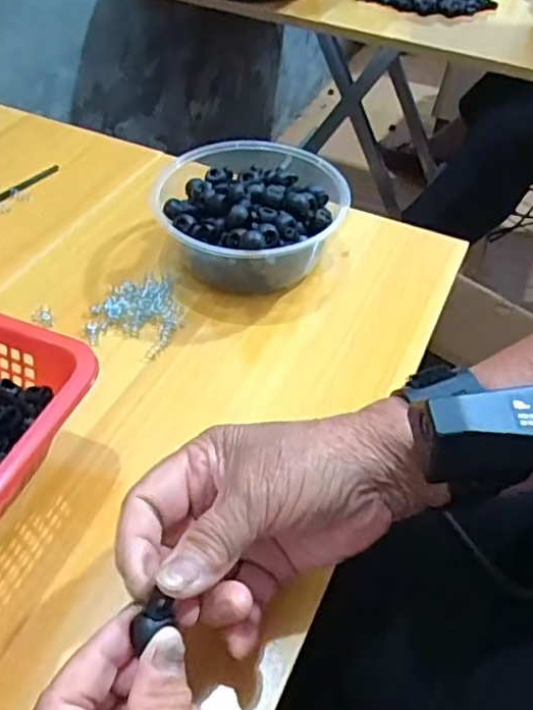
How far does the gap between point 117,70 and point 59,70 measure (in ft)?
0.37

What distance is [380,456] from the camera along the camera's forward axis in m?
0.29

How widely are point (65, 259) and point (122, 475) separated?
202 mm

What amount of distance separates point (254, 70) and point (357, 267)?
1008 millimetres

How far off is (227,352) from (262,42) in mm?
1064

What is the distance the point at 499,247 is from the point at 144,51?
0.77m

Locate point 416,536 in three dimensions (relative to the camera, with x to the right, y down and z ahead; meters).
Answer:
(0.077, 0.093, 0.334)

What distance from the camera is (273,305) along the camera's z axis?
466mm

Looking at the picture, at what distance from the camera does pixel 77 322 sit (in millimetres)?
449

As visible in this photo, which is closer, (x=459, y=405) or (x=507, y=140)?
(x=459, y=405)

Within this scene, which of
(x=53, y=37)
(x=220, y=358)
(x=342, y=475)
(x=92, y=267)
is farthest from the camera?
(x=53, y=37)

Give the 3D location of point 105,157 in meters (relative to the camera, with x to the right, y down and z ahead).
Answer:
(-0.150, -0.185, 0.594)

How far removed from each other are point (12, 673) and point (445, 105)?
1409 millimetres

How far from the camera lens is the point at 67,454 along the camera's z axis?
381 mm

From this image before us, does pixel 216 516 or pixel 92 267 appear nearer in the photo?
pixel 216 516

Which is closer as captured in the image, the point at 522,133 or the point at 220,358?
the point at 220,358

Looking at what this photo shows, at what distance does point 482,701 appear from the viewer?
12.64 inches

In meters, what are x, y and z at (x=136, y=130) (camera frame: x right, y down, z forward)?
(-0.207, -0.357, 1.007)

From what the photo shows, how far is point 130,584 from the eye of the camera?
0.27 meters

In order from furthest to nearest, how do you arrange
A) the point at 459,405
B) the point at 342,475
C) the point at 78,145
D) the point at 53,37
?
1. the point at 53,37
2. the point at 78,145
3. the point at 342,475
4. the point at 459,405

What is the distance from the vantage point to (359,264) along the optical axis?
0.50 metres

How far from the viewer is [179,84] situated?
44.07 inches

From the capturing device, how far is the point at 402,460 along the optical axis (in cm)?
28.8
